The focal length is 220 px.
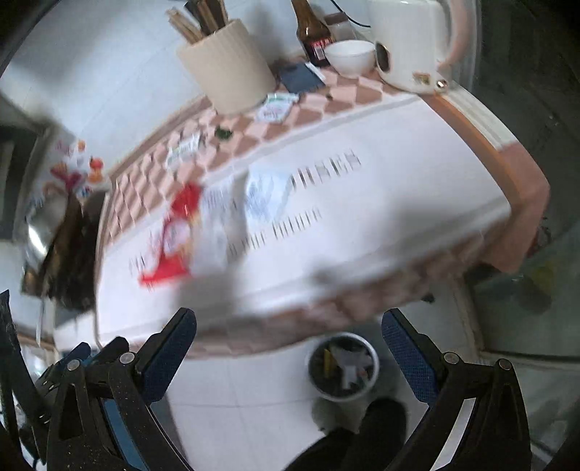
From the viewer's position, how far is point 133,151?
55.9 cm

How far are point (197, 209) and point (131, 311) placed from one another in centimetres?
24.6

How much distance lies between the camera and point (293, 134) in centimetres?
34.7

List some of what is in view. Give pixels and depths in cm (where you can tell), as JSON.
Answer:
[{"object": "dark blue flat notebook", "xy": [300, 77], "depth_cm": 41.1}, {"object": "small dark green scrap", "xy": [223, 133], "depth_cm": 42.7}, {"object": "white ceramic bowl", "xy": [350, 55]}, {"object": "white electric kettle", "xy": [414, 39]}, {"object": "white tiled floor", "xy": [235, 383], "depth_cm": 100.4}, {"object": "pale blue-printed crumpled packet", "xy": [265, 195], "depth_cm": 31.5}]

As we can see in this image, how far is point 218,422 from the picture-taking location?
0.940 meters

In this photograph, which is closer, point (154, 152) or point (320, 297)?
point (320, 297)

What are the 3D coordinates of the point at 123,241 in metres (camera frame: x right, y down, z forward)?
(-0.415, -0.011, 0.437)

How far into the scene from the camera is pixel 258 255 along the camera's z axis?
0.283 meters

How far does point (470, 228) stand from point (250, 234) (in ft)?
0.946

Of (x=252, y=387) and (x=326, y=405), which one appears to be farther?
(x=252, y=387)

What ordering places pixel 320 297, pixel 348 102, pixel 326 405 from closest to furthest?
pixel 320 297, pixel 348 102, pixel 326 405

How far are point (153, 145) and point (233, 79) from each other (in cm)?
37.8

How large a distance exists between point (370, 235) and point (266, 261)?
12.9cm

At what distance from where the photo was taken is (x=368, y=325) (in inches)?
35.59

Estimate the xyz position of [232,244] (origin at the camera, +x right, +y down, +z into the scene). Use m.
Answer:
(-0.080, -0.001, 0.303)

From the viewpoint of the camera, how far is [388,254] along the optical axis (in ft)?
0.750

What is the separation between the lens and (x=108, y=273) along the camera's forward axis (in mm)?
423

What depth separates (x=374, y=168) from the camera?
270 millimetres
